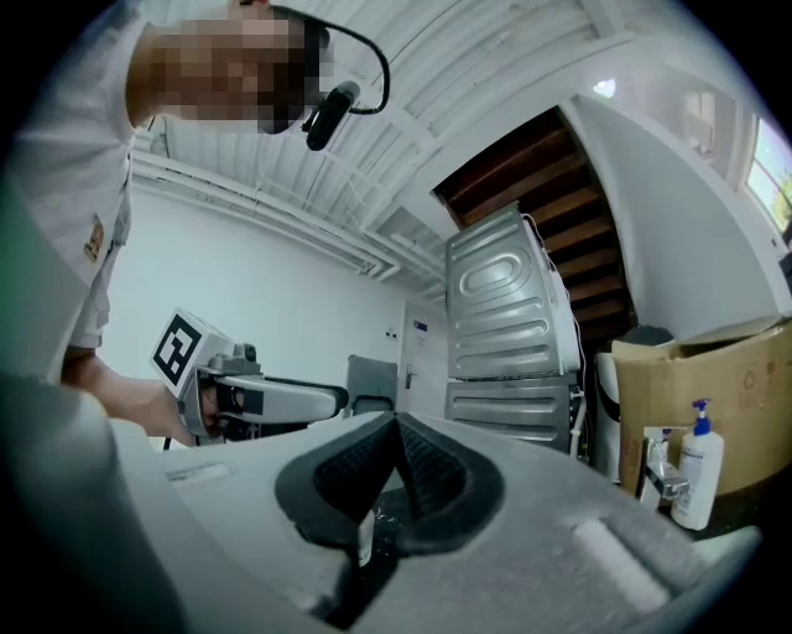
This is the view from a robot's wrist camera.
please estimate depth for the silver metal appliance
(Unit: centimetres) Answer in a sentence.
It's 62.3 cm away.

